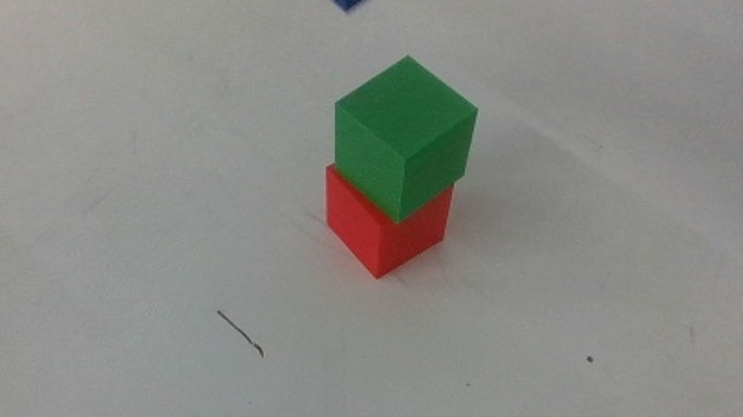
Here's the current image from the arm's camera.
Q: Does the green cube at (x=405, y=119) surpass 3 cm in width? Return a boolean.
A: true
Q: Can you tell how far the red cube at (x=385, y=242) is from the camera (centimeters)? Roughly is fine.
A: The red cube at (x=385, y=242) sits about 45 cm away.
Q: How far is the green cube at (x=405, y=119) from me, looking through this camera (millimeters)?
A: It's about 399 mm away.
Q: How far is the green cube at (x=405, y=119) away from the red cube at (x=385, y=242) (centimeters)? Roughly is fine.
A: Best guess: 7 cm.
